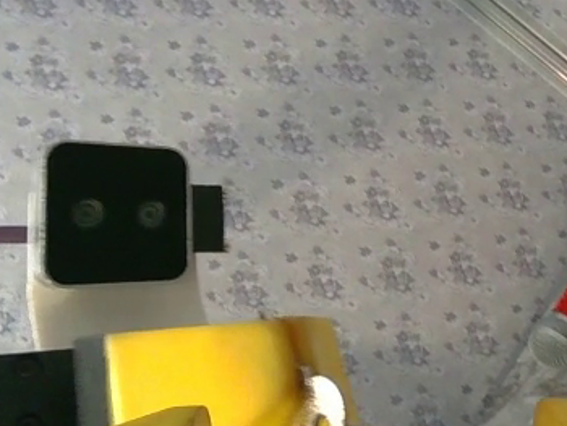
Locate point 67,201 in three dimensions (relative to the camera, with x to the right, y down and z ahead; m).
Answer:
(-0.060, -0.003, 0.188)

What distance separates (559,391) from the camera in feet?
1.877

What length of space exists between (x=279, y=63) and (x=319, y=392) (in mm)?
686

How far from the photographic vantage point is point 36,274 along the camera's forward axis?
186 mm

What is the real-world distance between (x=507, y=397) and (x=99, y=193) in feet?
1.910

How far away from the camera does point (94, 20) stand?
2.473 ft

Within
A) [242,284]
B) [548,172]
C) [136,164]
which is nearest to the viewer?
[136,164]

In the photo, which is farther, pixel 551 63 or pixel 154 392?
pixel 551 63

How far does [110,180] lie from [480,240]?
639 millimetres

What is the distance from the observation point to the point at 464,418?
727 mm

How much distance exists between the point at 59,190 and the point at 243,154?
1.850ft

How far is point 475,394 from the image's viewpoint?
733mm

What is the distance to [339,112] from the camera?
0.766m

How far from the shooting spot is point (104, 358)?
12.5 cm

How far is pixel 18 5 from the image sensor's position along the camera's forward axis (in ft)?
2.453

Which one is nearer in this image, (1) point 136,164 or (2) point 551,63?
(1) point 136,164

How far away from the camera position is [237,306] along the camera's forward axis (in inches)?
28.37

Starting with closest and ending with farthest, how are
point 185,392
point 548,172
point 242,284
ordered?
point 185,392, point 242,284, point 548,172

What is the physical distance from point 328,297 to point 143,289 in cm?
54.8

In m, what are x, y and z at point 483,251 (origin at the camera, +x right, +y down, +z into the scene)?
(0.247, 0.048, 0.758)

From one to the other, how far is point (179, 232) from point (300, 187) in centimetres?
55.0

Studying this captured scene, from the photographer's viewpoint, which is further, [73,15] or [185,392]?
[73,15]

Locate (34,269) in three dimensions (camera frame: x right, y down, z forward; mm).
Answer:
(-68, 16, 185)
